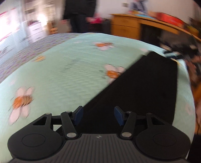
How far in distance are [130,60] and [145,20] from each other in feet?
3.216

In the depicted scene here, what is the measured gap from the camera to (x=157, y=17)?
911mm

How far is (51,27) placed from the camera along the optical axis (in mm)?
3175

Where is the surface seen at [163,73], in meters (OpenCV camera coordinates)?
(0.252, -0.043, 0.296)

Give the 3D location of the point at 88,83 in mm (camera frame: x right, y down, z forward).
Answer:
(-35, -3, 317)

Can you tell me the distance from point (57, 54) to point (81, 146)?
59.2 centimetres

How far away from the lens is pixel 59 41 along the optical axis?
777 mm

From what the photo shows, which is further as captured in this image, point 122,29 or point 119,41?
point 122,29

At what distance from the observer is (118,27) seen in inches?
46.75

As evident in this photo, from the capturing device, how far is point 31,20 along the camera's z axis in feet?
4.452

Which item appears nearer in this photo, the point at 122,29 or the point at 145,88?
the point at 145,88

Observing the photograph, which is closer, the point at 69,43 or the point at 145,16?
the point at 69,43

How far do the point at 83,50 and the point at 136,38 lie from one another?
98.6cm

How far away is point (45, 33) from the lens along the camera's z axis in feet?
5.689

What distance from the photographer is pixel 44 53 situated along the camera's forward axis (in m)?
0.575

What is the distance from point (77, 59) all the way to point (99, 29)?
4.269 ft

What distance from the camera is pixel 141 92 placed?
0.247m
